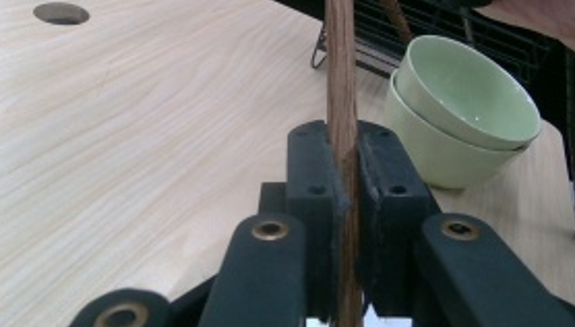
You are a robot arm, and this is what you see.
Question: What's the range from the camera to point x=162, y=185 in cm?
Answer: 30.0cm

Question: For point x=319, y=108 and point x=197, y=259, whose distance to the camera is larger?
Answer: Point x=319, y=108

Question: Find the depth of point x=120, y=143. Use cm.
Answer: 31.8cm

